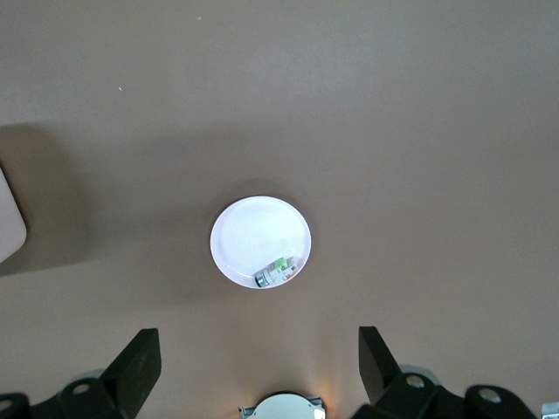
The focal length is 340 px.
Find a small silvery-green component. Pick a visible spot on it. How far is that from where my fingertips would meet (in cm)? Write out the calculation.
Where the fingertips would meet: at (259, 333), depth: about 16.4 cm
Small silvery-green component: at (280, 271), depth: about 62.4 cm
Ahead = object depth - fingertip depth = 62.4 - 16.4 = 46.0 cm
Right of the fingertips: about 1.0 cm
Down from the fingertips: about 5.1 cm
Distance = sqrt(ahead^2 + right^2 + down^2) = sqrt(46.0^2 + 1.0^2 + 5.1^2) = 46.3 cm
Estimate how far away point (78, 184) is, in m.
0.582
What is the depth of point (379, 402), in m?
0.093
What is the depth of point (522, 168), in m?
0.624
